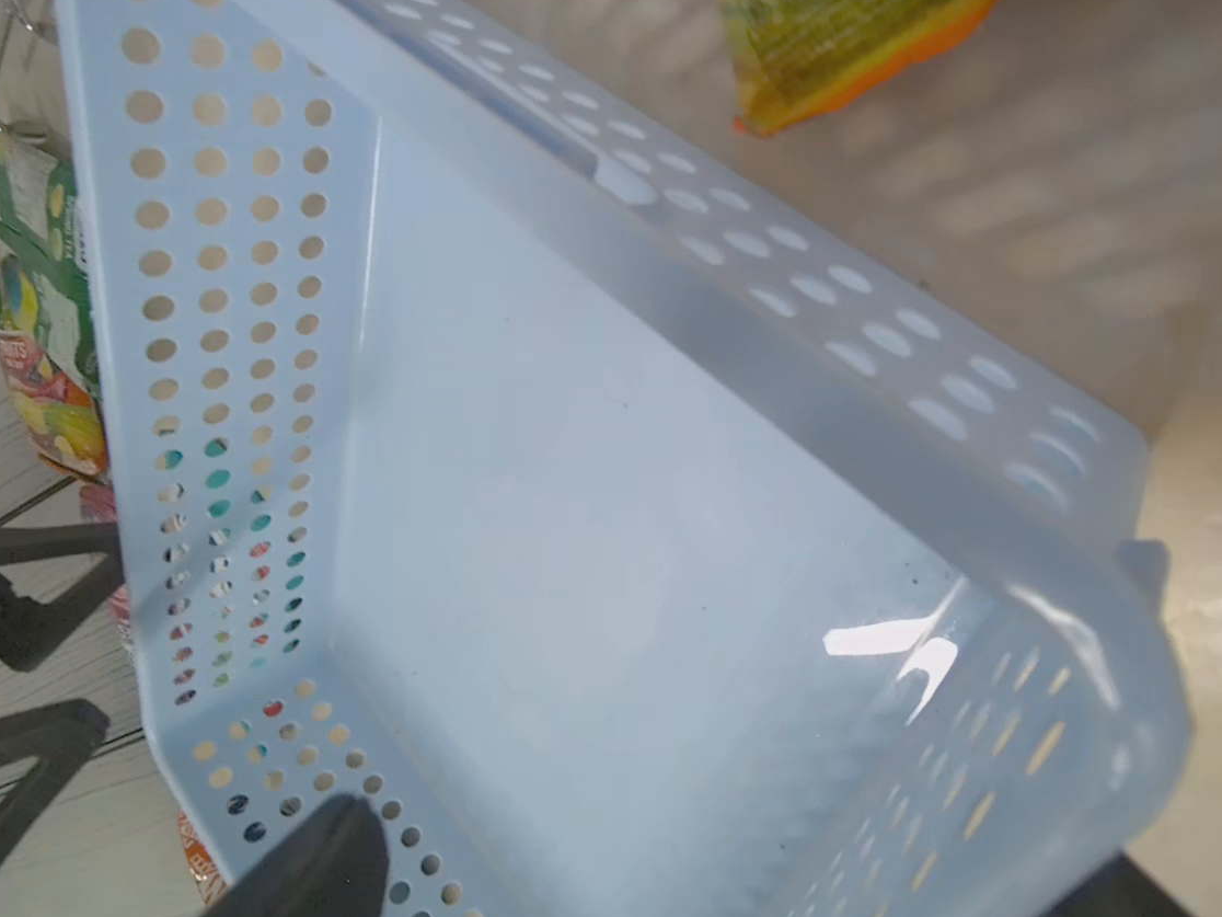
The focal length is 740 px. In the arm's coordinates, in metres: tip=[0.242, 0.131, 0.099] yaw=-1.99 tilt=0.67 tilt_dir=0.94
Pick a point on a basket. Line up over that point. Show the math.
Basket: pixel (632, 551)
Where the gripper would land: (942, 528)
Error right in the picture ≈ -0.087 m
Error up in the picture ≈ -0.035 m
Picture right, in the arm's axes = (cos(yaw), sin(yaw)) = (cos(-1.99), sin(-1.99)) = (-0.407, -0.913)
Picture up, in the arm's axes = (-sin(yaw), cos(yaw)) = (0.913, -0.407)
Move = error right × picture right + error up × picture up = -0.087 × (-0.407, -0.913) + (-0.035) × (0.913, -0.407) = (0.003, 0.094) m
Goal = tip + move = (0.242, 0.131) + (0.003, 0.094) = (0.245, 0.225) m
Length of the move = √(0.003² + 0.094²) = 0.094 m
Lined up already (within 0.02 m)? 0.094 ≥ 0.02, so no
